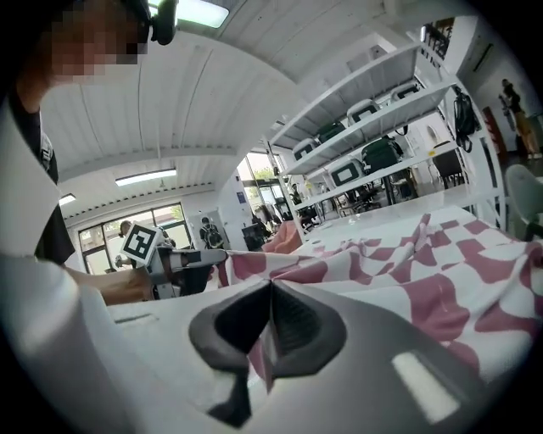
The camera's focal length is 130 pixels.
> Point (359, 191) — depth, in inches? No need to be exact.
113 inches
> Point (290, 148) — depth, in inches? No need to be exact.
69 inches
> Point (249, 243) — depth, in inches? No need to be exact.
172 inches
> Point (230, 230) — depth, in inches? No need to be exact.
167 inches
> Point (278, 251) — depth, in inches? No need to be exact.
72 inches
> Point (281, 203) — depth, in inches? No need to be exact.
124 inches
